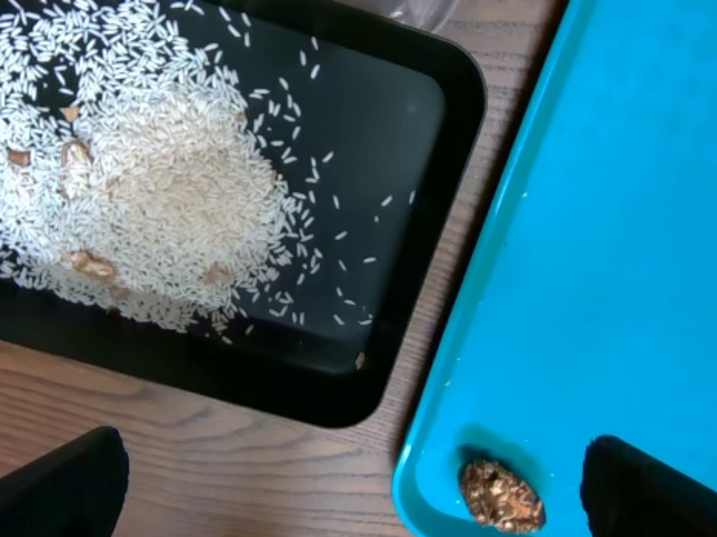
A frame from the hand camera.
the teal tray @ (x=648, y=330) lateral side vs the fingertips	Right.
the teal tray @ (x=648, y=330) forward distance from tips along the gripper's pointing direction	6 inches.
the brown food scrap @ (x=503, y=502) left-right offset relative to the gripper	Right: 3 inches.
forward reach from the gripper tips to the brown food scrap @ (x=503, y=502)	5 inches.
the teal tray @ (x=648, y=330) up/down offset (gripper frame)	Down: 3 inches.
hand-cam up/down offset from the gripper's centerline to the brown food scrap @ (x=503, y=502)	Down: 6 inches.
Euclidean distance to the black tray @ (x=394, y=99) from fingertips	7 inches.
